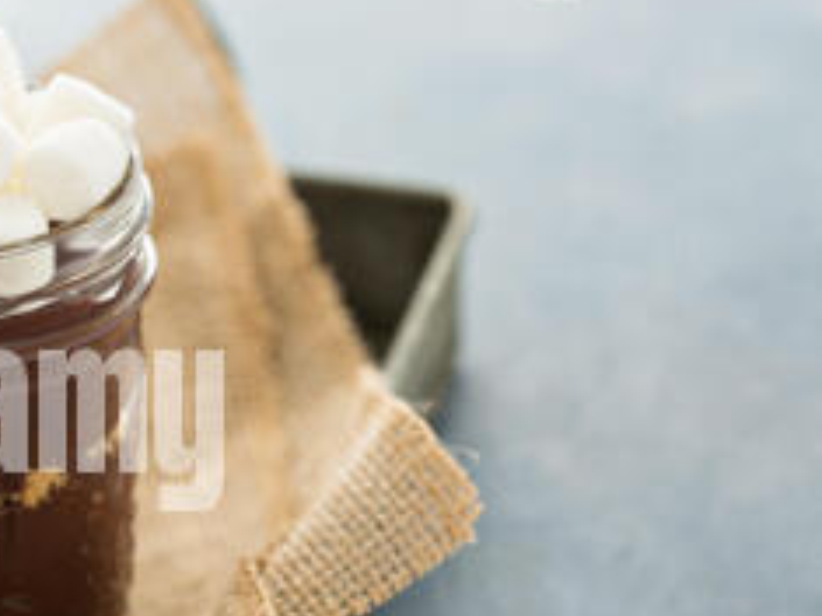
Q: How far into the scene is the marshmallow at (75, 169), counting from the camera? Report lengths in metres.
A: 0.570 metres
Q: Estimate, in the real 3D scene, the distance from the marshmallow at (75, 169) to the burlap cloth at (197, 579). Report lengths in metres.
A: 0.129 metres
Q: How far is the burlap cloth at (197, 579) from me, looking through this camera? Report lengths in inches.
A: 26.7 inches
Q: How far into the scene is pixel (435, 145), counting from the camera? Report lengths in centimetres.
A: 85.2 centimetres
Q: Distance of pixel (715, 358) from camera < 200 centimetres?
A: yes
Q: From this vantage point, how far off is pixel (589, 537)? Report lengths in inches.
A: 27.4 inches
